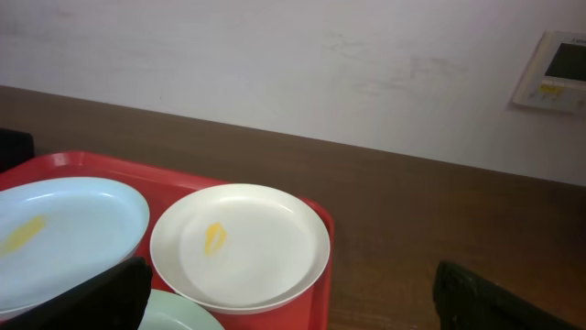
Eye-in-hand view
Q1. Can you tell me whether the pale green plate at (174, 313) is more than 300 mm from the gripper's fingertips in a straight line?
A1. Nope

Q2. If someone dragged the pale green plate at (174, 313) to the red tray at (163, 184), would that drag bring the object closer to the camera or farther from it?
A2. Farther

Q3. Should a helper move the red tray at (163, 184) left or right, as seen here, to put it in line with the gripper?
A3. Right

Q4. Is the white plate at (243, 276) currently to the right of your hand?
A4. Nope

Q5. Toward the red tray at (163, 184) in the image: is the pale green plate at (174, 313) moved up or down?
A5. Up

Q6. do the fingertips overshoot the white plate at (243, 276) when the gripper goes 80 mm forward?
A6. Nope

